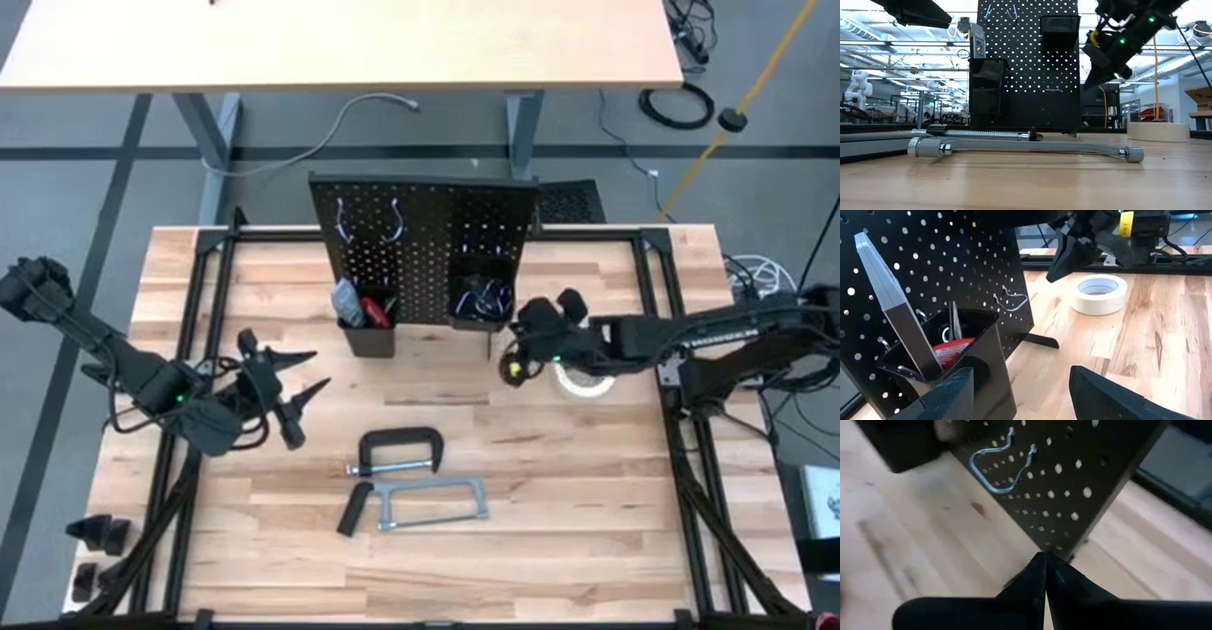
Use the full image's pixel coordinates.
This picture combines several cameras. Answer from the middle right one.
Prompt: Width of the grey level @ 891,310 please.
Response: 16 millimeters

Prompt: From the camera, how far is the grey level @ 891,310?
Response: 159 millimeters

Prompt: How much length does the grey level @ 891,310 have?
Response: 111 millimeters

